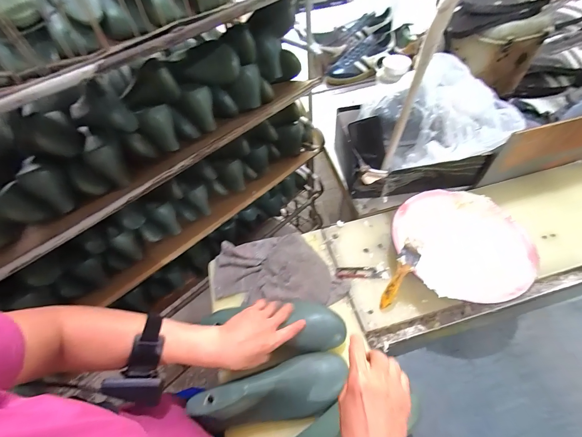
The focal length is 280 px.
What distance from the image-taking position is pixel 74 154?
0.48m

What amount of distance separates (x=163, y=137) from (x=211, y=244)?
0.36 m

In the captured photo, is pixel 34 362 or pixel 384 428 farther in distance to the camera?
pixel 34 362

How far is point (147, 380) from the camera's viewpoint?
1.186ft

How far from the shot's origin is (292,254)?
0.59 meters

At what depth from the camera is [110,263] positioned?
64.4 cm

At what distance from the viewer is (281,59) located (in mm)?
670

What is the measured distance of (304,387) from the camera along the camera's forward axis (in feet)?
1.44

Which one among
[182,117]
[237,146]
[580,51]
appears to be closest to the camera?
[182,117]

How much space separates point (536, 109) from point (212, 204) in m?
0.95

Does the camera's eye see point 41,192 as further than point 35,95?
Yes

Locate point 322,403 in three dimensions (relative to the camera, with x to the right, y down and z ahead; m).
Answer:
(0.050, 0.290, 0.437)

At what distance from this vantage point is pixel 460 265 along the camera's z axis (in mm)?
514

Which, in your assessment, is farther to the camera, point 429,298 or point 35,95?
point 429,298

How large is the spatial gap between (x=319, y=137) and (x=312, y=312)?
1.743 feet

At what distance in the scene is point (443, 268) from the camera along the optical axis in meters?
0.51

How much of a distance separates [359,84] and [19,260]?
3.314ft

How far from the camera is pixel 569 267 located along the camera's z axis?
1.826 ft

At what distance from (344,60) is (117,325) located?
1006 mm

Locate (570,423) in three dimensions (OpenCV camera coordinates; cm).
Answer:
(46.1, 33.6, 45.8)

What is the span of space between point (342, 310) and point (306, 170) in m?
0.57

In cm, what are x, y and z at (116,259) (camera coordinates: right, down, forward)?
(-40.6, 9.6, 64.6)

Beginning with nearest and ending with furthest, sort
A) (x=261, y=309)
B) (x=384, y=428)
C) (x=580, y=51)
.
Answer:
(x=384, y=428)
(x=261, y=309)
(x=580, y=51)
